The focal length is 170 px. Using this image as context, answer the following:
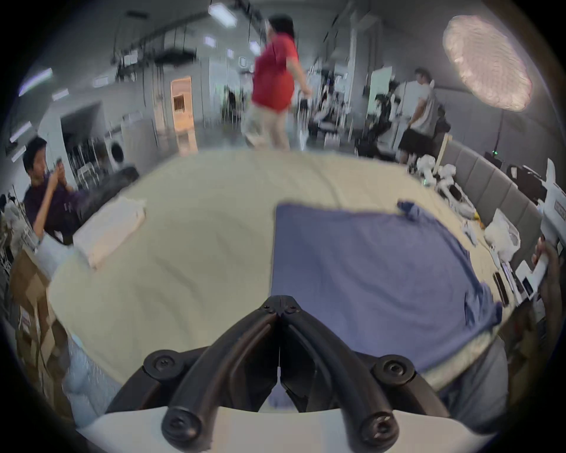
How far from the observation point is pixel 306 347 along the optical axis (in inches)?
2.50

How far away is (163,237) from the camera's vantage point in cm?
35.0

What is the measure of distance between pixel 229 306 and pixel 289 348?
0.673ft

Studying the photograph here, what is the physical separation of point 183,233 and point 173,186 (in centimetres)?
31.7

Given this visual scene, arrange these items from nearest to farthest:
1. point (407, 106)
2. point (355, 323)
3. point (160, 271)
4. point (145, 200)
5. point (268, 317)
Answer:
point (268, 317) < point (355, 323) < point (160, 271) < point (145, 200) < point (407, 106)

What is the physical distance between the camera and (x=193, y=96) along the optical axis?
177.45 inches

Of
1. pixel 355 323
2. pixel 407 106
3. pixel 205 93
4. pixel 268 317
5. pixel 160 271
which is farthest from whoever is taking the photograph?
pixel 205 93

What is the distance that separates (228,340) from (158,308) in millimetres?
276

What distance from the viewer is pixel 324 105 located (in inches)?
121.24

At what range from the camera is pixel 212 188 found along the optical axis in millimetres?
532

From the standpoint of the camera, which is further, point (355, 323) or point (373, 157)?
point (373, 157)

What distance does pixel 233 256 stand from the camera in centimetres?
32.9

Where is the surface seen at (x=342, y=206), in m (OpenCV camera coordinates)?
(0.180, -0.063, 0.489)

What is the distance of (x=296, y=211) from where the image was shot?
0.454m

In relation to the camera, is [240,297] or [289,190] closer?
[240,297]

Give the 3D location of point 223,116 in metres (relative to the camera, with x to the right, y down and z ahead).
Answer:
(-2.337, -4.285, 5.281)

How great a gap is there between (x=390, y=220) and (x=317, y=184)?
0.285 meters

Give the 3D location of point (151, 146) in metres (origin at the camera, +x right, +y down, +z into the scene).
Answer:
(-1.854, -1.133, 1.696)

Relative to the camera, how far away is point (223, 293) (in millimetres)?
267

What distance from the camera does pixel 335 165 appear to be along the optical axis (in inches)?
30.41

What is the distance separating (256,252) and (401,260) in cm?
34.6

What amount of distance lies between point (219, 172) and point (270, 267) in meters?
0.508

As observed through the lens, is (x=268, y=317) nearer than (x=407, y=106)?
Yes
